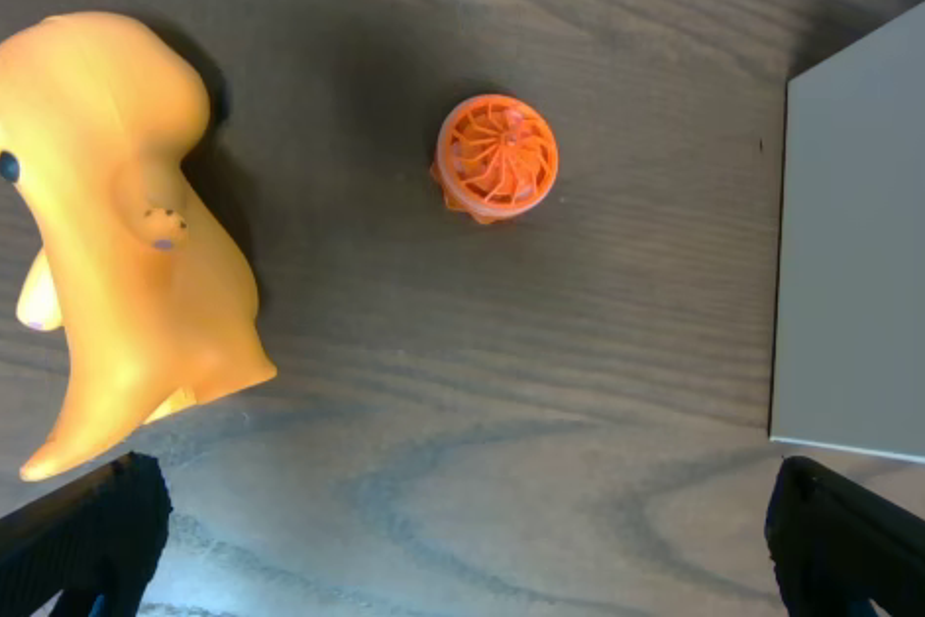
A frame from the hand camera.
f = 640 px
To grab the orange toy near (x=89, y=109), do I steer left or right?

left

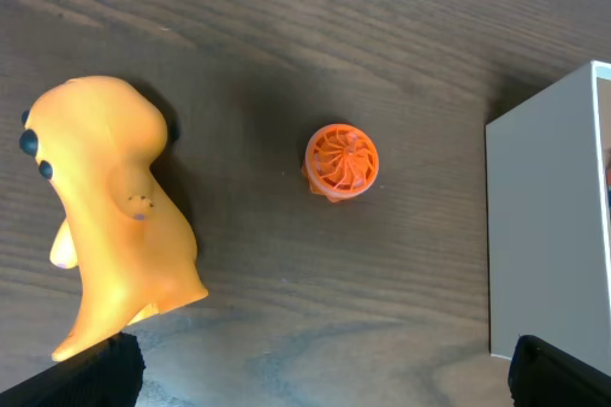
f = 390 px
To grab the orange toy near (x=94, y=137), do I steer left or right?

left

